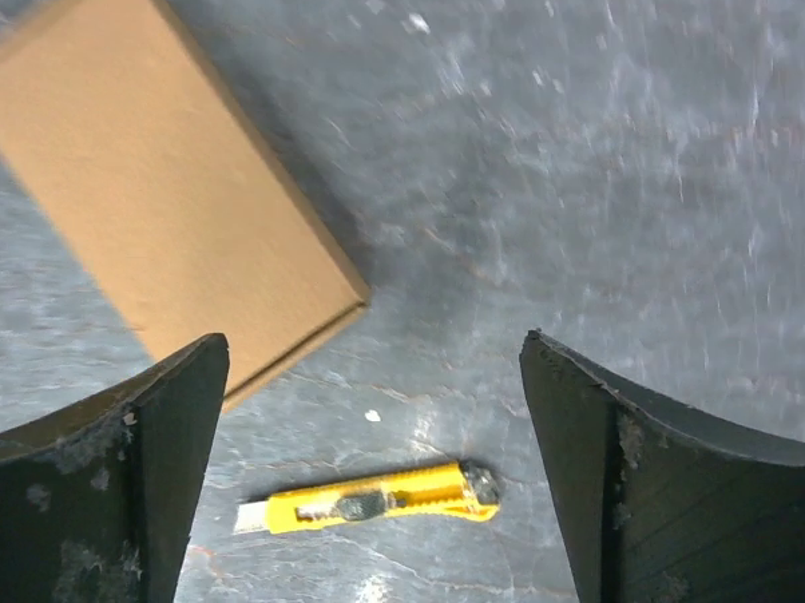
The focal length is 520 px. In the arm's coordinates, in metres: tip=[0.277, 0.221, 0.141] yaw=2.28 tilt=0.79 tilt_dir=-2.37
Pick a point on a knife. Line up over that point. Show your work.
Knife: at (368, 499)
Spot straight below the gripper: (389, 294)
Error right in the image ≈ -0.011 m
Error up in the image ≈ -0.110 m
Image right, in the arm's axes = (cos(yaw), sin(yaw)) = (cos(2.28), sin(2.28)) = (-0.651, 0.759)
Image up, in the arm's axes = (-sin(yaw), cos(yaw)) = (-0.759, -0.651)
Move = error right × image right + error up × image up = -0.011 × (-0.651, 0.759) + (-0.110) × (-0.759, -0.651) = (0.091, 0.063) m
Target = tip + move = (0.277, 0.221) + (0.091, 0.063) = (0.368, 0.284) m
Length of the move = √(0.091² + 0.063²) = 0.111 m
Lined up already (within 0.02 m)? 0.111 ≥ 0.02, so no
